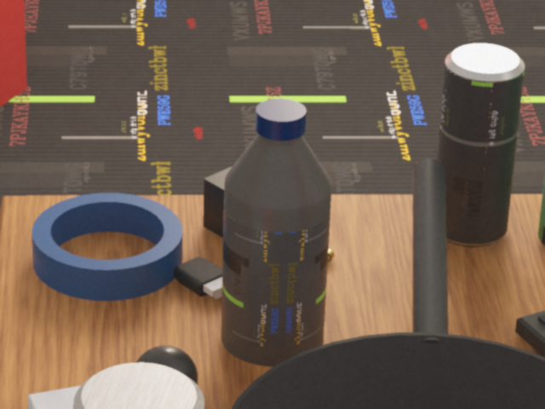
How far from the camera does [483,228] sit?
135.7 cm

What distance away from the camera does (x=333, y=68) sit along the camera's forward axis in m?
3.093

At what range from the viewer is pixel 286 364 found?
45.66 inches

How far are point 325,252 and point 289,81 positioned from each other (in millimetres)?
1844

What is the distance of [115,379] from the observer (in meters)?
1.007

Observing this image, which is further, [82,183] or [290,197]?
[82,183]

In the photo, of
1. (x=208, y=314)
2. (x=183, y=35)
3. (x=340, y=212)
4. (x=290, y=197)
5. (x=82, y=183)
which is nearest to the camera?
(x=290, y=197)

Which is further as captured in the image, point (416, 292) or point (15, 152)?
point (15, 152)

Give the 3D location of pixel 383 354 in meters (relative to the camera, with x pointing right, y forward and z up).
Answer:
(0.067, 1.188, -0.090)

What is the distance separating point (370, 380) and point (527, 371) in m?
0.093

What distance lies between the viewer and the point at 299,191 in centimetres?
118.1

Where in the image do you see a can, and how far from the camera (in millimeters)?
[479, 141], 1322 millimeters

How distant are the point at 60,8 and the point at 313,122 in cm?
55.6

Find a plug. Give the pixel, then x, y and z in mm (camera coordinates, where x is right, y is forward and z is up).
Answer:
(200, 277), at (-47, 1303, -48)

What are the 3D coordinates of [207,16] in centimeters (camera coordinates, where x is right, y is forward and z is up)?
(-10.7, 324.6, 30.8)

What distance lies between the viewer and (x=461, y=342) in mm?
1189

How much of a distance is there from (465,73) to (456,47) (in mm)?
1885

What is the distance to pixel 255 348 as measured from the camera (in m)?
1.231

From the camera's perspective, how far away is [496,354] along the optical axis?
46.61 inches
